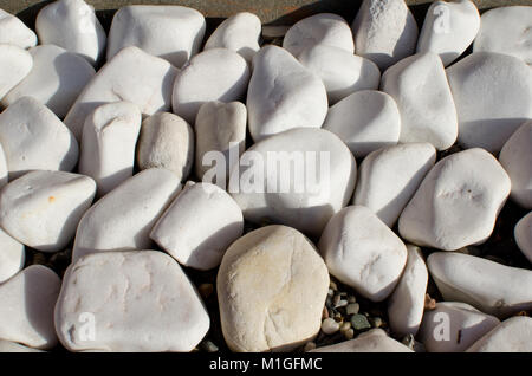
So how far is the flat white stone at pixel (x=129, y=304) from pixel (x=393, y=19)?
327 mm
I'd like the distance from the camera to pixel (x=252, y=116).
655 mm
What's the camera depth reading for the flat white stone at pixel (x=129, y=304)?
549 mm
How long would a straight line from pixel (x=258, y=276) to pixel (x=252, y=116) be?
148 mm
